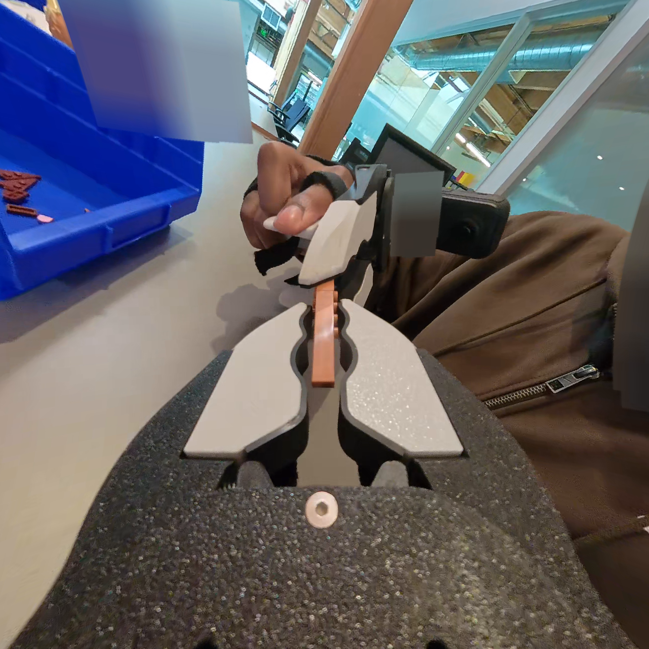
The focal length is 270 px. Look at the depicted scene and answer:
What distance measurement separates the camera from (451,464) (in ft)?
0.199

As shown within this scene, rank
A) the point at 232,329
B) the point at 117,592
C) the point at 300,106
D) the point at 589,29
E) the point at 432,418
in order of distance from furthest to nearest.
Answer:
the point at 300,106 → the point at 589,29 → the point at 232,329 → the point at 432,418 → the point at 117,592

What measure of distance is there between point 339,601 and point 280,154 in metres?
0.202

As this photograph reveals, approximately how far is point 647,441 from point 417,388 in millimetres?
209

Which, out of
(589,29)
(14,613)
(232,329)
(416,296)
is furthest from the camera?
(589,29)

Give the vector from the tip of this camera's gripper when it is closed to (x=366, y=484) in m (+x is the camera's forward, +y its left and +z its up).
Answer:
(0.063, -0.033, -0.131)

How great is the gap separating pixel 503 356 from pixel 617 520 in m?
0.127

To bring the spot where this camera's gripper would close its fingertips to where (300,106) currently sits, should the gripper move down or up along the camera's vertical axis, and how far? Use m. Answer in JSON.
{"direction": "up", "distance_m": 3.158}

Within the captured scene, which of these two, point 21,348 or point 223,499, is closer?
point 223,499

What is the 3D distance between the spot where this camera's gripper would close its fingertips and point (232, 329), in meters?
0.137

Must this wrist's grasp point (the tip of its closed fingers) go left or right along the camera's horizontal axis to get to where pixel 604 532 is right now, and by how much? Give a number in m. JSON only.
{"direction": "right", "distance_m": 0.168}

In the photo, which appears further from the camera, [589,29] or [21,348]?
[589,29]

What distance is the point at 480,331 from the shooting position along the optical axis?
0.278 meters

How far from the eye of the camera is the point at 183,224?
331 mm

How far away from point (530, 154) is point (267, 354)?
2.468 m

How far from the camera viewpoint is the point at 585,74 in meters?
1.621

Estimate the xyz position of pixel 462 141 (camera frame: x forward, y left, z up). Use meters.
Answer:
(3.989, -2.023, 2.676)

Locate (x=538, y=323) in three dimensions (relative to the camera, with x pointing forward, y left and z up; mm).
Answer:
(249, -196, 1)

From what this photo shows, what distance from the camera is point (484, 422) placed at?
70 millimetres

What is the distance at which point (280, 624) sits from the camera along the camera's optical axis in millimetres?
38

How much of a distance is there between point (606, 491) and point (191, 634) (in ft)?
0.803

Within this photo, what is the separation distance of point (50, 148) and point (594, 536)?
556mm

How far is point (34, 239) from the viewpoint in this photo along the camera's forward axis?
0.488 feet

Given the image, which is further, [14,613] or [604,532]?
[604,532]

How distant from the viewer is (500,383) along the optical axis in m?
0.244

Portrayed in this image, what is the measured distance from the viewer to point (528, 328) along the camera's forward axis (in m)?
0.253

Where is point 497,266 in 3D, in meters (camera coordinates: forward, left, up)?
(0.313, -0.198, 0.067)
